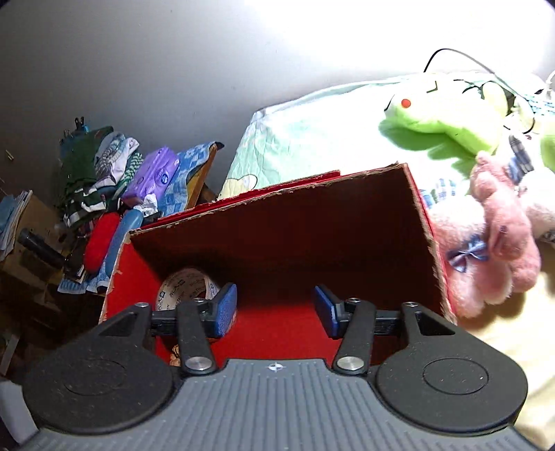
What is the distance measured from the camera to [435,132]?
1.092 feet

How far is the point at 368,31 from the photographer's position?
1.303 ft

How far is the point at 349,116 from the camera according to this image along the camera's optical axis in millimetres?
440

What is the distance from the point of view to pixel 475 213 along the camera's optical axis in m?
0.184

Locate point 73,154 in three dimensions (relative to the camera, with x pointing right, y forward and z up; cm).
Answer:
(-54.9, 51.8, 18.7)

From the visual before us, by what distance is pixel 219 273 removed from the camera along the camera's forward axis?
1.047 ft

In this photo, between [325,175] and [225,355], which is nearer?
[325,175]

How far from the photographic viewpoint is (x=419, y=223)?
0.149 meters

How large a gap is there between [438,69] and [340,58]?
230 mm

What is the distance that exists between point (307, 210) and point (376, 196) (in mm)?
59

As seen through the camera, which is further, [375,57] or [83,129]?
[83,129]

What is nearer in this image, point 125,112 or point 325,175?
point 325,175

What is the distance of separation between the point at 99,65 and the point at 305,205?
29.41 inches

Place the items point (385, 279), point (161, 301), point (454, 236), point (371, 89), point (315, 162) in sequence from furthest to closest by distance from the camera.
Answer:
point (371, 89) > point (315, 162) > point (161, 301) > point (385, 279) > point (454, 236)

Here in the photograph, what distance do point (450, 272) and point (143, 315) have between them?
9.52 inches

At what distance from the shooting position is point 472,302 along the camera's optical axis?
0.176 metres

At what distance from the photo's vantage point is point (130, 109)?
634 mm

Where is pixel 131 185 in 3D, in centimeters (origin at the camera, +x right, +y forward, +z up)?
(-34.7, 54.2, 9.2)

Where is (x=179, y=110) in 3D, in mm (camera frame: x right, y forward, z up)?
(-272, 631, 315)

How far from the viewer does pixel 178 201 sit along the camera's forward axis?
1.684ft

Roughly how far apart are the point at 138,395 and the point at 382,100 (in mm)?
532

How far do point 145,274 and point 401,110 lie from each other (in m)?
0.409

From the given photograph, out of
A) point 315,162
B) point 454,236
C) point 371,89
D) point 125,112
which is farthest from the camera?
point 125,112
